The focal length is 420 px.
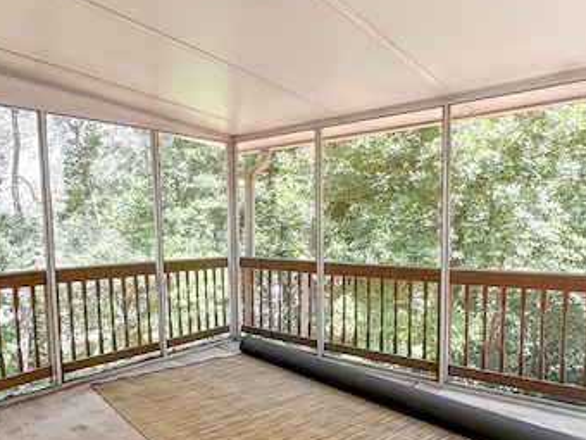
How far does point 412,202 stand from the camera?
6.34 meters

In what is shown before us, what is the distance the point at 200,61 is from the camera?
2.61m

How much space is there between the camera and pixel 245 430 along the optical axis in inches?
99.0

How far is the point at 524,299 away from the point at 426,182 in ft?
10.1

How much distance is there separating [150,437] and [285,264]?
2.53 metres

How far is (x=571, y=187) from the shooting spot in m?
5.40

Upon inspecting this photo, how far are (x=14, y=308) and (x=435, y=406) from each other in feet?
10.7

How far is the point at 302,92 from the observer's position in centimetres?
323

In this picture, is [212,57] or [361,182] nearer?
[212,57]

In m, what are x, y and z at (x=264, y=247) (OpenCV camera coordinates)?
(-0.57, 0.55, 7.64)

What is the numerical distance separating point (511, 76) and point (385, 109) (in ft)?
3.11

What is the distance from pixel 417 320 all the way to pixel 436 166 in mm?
2296

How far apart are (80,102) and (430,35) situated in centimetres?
264

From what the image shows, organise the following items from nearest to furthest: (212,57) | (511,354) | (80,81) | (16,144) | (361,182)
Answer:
(212,57) < (80,81) < (16,144) < (511,354) < (361,182)

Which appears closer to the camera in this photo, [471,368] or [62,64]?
[62,64]

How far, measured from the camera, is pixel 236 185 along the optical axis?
483 cm

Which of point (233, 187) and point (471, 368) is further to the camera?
point (233, 187)

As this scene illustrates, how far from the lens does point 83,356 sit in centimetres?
355

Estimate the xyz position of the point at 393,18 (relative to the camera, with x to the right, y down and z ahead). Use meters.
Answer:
(0.44, -0.91, 2.08)

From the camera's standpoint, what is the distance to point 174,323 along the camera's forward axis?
4.47 m

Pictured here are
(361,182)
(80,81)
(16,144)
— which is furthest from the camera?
(361,182)

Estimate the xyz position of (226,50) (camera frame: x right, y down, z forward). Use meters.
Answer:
(-0.40, -0.94, 2.45)

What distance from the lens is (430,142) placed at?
637cm
